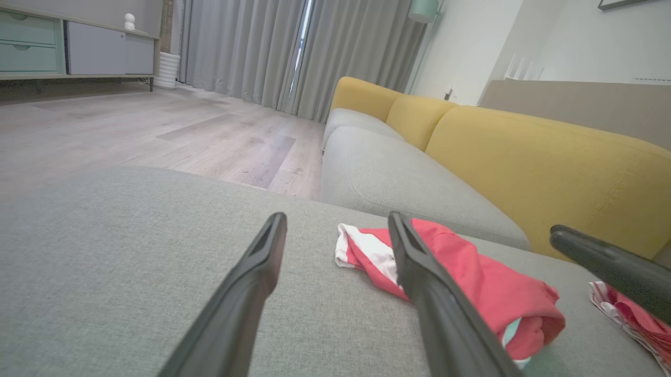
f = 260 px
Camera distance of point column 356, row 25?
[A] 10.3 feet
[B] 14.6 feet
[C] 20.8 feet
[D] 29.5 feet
A
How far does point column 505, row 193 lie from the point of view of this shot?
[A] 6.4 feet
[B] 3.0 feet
B
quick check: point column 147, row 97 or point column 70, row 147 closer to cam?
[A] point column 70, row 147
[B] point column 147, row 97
A
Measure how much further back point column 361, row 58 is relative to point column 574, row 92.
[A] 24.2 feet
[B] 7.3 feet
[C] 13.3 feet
B
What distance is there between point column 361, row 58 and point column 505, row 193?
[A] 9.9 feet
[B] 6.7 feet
A
